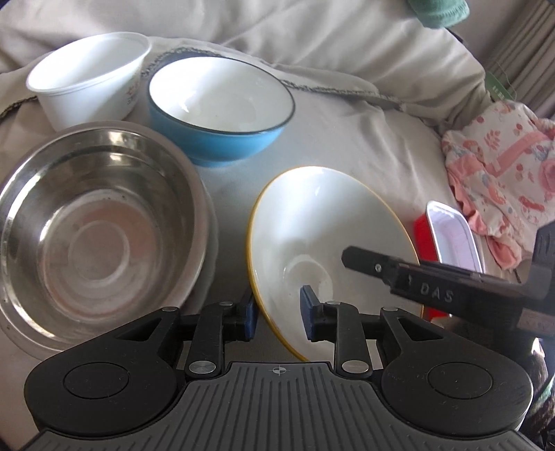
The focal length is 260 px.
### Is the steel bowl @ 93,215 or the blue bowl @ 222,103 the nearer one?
The steel bowl.

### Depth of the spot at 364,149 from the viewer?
~0.360 metres.

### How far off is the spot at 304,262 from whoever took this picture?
~0.195 metres.

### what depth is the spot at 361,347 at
~0.069 metres.

